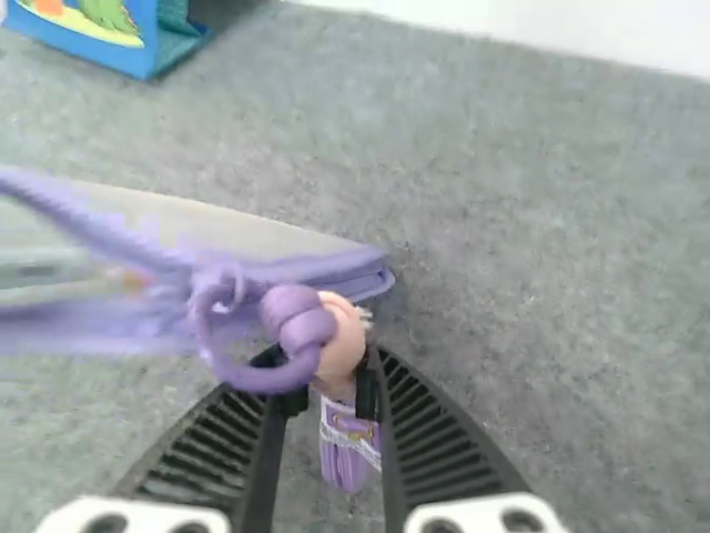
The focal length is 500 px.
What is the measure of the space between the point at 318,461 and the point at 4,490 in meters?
0.16

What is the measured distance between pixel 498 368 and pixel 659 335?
8.3 cm

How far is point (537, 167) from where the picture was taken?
0.33 meters

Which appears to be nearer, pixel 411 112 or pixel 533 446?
pixel 533 446

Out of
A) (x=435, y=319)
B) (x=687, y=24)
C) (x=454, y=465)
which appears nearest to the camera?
(x=454, y=465)

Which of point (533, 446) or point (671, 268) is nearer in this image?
point (533, 446)

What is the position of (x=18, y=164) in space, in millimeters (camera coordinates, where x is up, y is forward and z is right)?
(80, 390, -271)

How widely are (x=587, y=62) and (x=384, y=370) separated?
0.35m

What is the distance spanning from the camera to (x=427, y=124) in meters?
0.36

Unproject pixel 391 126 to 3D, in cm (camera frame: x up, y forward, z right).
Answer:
(10.3, 36.5, 1.8)

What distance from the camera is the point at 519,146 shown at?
0.34 m

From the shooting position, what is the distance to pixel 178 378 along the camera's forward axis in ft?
0.90

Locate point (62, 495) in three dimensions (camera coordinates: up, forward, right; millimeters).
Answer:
(-113, 246, -149)

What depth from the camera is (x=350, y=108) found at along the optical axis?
38.1 centimetres

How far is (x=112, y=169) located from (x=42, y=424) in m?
0.19

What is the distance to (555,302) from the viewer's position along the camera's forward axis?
273 mm

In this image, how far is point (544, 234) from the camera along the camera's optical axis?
298 mm

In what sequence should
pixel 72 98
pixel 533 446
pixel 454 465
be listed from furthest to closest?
pixel 72 98 > pixel 533 446 > pixel 454 465

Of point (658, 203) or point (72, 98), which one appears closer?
point (658, 203)

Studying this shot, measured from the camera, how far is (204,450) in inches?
3.59

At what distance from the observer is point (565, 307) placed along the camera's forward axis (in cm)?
27.1

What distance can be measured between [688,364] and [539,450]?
0.09 meters

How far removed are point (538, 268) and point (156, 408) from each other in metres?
0.22
